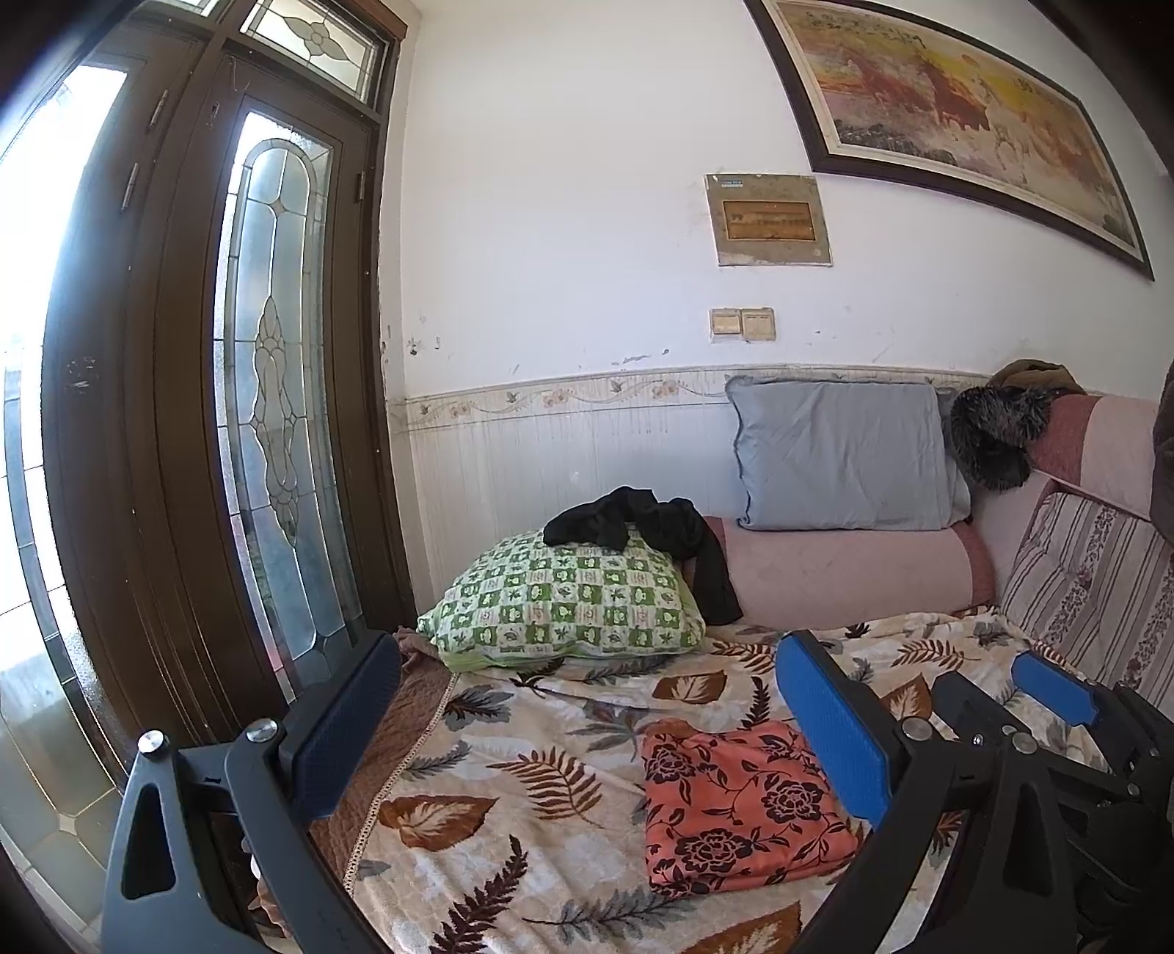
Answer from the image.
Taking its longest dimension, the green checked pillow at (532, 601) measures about nineteen inches.
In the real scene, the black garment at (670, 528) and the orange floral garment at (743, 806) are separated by twenty-four inches, point to point.
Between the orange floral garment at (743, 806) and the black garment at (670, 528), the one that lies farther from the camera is the black garment.
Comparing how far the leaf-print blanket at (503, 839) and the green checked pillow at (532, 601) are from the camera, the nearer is the leaf-print blanket.
